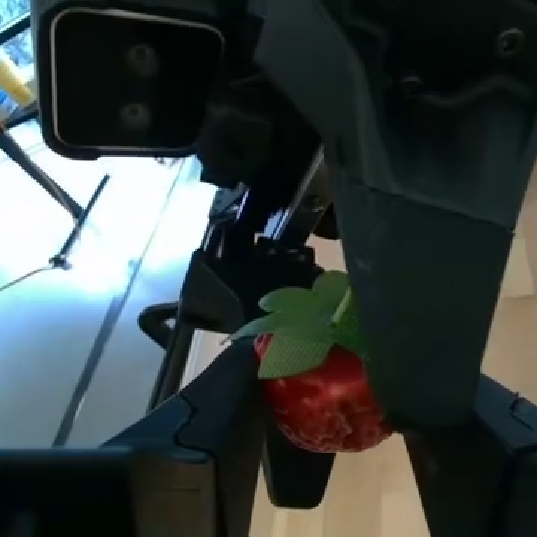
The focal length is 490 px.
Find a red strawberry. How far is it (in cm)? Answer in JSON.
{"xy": [331, 422], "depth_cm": 9.1}
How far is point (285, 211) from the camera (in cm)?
16.2
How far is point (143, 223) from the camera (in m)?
2.544
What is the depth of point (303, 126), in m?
0.147
